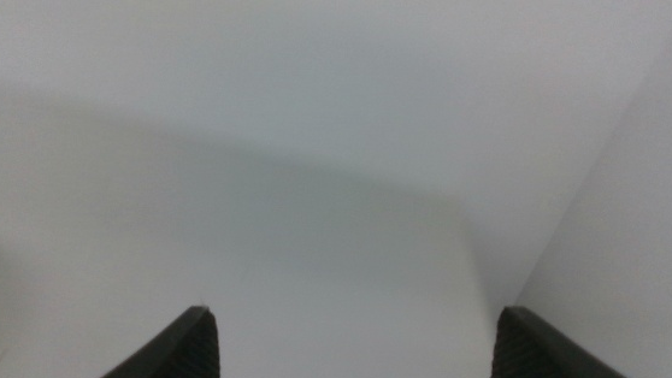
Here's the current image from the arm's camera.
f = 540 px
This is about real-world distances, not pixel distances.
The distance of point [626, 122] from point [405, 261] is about 303 mm.
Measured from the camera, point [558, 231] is 706 mm away.
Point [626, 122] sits 623 mm from the camera.
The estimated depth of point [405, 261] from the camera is 557 mm.
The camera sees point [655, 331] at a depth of 516 mm.
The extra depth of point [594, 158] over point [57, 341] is 287 mm.
